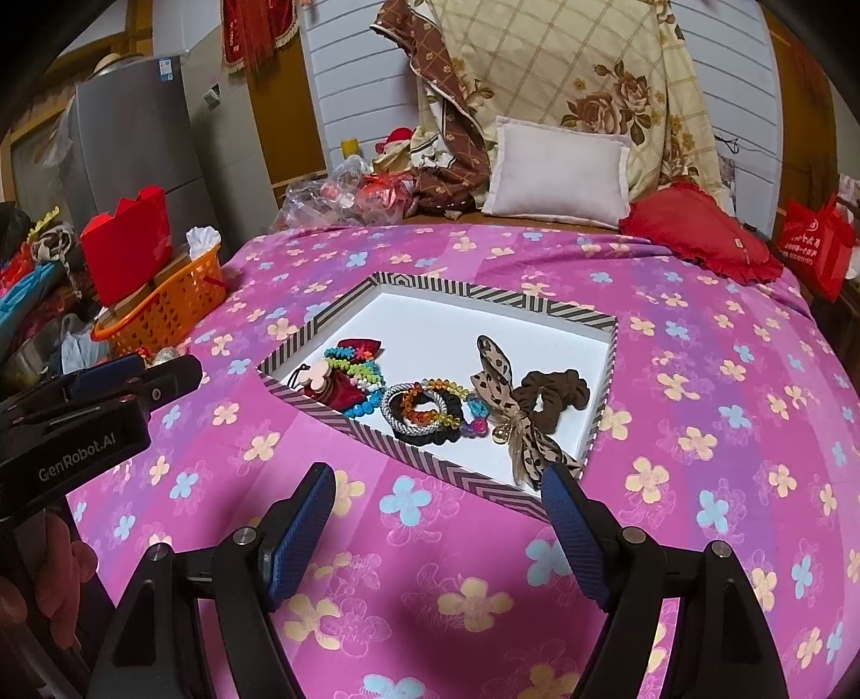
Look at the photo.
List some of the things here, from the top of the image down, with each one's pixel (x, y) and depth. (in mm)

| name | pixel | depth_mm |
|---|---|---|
| white pillow | [540, 172] | 737 |
| orange plastic basket | [170, 312] | 468 |
| brown scrunchie | [559, 391] | 258 |
| dark red pouch | [339, 394] | 304 |
| beaded bracelet | [452, 403] | 289 |
| beaded bracelet | [400, 425] | 267 |
| striped shallow box | [515, 498] | 205 |

